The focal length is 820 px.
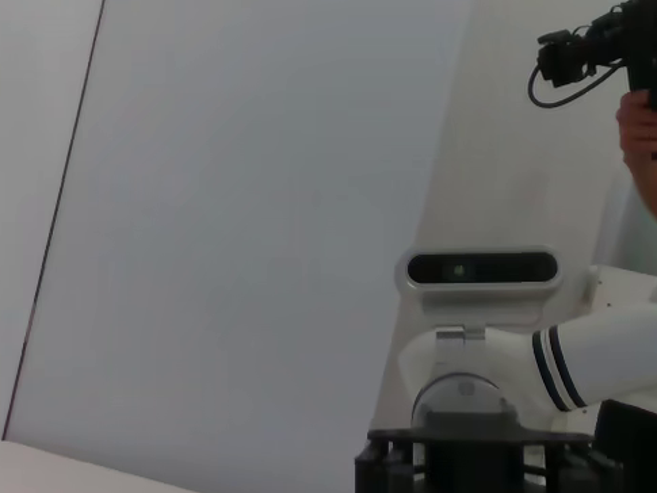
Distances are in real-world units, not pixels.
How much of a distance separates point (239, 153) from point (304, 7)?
17.3 cm

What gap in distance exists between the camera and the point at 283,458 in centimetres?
88.9

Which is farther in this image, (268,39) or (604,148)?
(604,148)

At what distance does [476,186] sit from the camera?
1.78 meters

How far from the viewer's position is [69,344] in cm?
90.0

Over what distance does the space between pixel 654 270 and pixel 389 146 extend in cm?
114.4

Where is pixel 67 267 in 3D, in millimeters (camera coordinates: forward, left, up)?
(901, 283, -23)

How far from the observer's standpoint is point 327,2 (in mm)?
895

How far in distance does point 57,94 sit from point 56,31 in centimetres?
6.3

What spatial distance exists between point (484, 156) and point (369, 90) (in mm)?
947

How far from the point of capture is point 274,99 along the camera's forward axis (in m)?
0.90

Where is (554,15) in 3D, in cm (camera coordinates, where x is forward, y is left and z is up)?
(181.2, -49.5, 50.6)

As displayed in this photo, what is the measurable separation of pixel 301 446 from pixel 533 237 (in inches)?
40.21

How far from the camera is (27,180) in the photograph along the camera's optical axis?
0.83m

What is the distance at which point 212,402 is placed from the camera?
893mm

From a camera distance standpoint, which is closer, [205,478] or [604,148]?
[205,478]

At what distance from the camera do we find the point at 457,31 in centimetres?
88.6

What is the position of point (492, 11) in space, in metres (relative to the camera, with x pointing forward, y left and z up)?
(1.841, -0.364, 0.523)

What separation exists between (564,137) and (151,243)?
1.15m

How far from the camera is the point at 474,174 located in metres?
1.79
